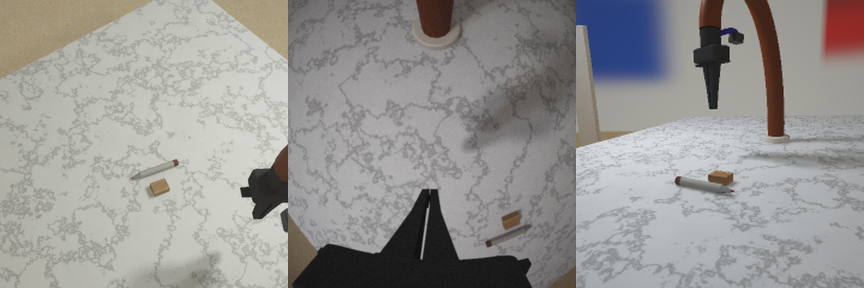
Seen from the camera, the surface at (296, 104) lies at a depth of 294 mm.
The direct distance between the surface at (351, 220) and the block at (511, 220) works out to 364 mm.
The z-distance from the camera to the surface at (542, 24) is 248 mm.
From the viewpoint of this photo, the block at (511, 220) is 292 mm away.
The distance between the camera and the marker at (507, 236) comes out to 302 mm.
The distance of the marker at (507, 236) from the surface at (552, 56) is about 428 mm.
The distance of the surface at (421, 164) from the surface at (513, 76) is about 249 mm.
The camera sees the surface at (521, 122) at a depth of 282 mm.
